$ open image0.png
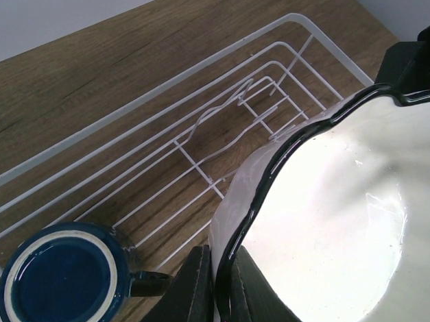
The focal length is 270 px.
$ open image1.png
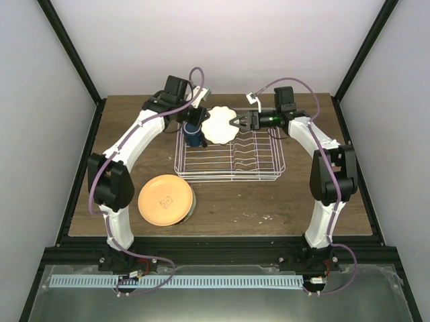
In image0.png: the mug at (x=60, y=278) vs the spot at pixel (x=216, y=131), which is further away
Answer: the spot at pixel (x=216, y=131)
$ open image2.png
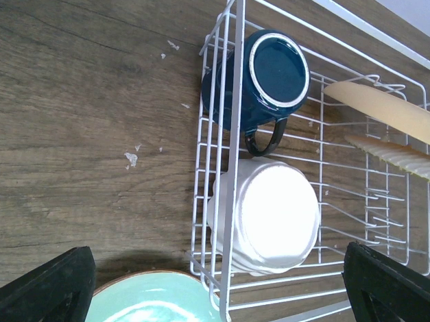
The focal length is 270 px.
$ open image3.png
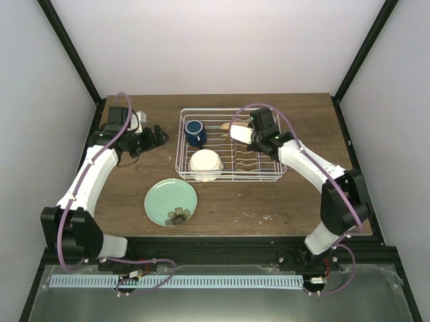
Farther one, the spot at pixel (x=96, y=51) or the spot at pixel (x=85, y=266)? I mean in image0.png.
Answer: the spot at pixel (x=96, y=51)
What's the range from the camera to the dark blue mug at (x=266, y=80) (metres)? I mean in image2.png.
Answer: 0.24 metres
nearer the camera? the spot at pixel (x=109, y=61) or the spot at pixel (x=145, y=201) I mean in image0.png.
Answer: the spot at pixel (x=145, y=201)
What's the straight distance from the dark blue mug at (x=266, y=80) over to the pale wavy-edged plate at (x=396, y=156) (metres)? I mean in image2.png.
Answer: 0.18 metres
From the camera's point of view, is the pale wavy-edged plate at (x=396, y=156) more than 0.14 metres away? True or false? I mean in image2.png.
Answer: true
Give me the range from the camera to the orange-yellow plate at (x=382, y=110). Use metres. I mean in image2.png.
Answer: 0.31 metres
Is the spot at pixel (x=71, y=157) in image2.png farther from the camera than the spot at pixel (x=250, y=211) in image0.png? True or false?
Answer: true
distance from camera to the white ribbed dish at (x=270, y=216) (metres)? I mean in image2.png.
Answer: 0.28 metres
